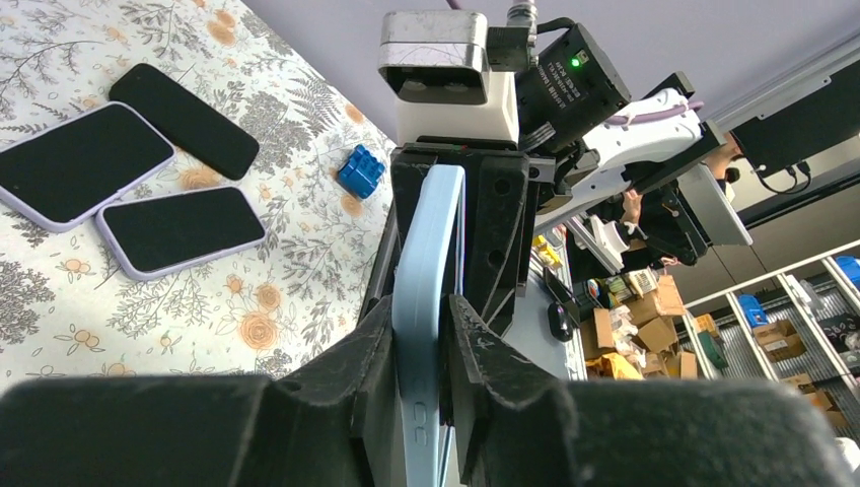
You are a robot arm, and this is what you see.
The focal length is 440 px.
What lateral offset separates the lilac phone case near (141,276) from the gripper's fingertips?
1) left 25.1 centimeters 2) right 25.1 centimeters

1

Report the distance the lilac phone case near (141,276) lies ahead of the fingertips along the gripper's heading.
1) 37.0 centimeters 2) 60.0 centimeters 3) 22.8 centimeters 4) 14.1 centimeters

4

